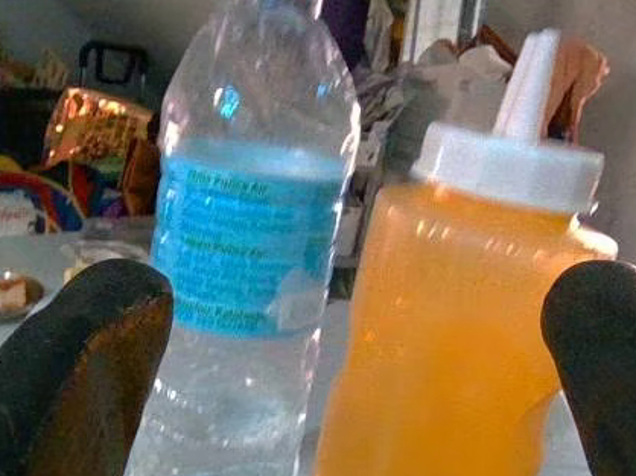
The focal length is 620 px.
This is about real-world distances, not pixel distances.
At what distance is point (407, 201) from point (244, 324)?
0.239ft

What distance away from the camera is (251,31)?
0.585 ft

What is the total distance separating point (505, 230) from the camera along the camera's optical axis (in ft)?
0.366

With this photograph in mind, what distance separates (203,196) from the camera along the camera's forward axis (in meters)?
0.173

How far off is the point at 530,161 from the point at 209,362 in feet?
0.380

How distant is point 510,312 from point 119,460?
0.071 meters

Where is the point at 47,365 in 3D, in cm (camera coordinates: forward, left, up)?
(6.6, 2.9, -1.4)

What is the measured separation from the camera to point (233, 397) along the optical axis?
0.621 ft

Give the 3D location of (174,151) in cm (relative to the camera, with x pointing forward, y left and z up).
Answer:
(17.9, 4.2, 2.5)

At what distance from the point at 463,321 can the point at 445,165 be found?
0.031 m

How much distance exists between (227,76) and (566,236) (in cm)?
10.6

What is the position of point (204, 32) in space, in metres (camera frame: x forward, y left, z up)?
(0.185, 0.034, 0.061)

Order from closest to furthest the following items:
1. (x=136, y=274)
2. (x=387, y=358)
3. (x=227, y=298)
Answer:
(x=136, y=274) → (x=387, y=358) → (x=227, y=298)

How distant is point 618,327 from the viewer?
8.3 centimetres

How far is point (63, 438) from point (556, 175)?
89 millimetres

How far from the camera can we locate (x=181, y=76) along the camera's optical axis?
18.3 cm

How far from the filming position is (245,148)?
16.9cm

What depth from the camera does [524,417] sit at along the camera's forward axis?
12.1 centimetres

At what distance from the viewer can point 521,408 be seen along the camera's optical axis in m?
0.120

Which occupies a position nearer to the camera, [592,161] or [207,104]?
[592,161]

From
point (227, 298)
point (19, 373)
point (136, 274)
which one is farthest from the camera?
point (227, 298)

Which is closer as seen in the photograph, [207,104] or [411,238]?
[411,238]
